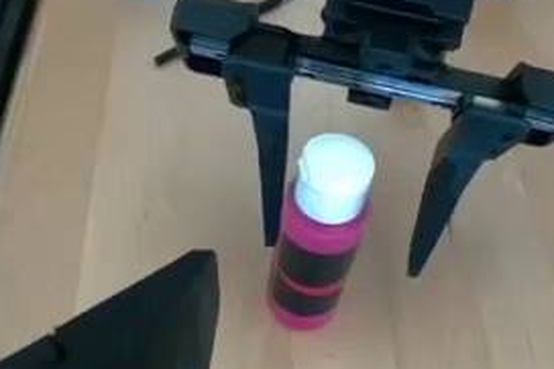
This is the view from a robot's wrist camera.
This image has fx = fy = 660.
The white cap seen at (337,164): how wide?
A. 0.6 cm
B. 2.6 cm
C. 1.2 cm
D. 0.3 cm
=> B
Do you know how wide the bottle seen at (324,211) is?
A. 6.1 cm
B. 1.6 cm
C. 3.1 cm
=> C
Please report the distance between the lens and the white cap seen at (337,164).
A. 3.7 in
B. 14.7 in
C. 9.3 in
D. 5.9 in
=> C
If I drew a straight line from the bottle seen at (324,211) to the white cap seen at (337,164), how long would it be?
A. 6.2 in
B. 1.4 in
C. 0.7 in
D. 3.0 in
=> C
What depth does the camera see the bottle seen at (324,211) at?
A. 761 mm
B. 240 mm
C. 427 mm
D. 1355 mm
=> B
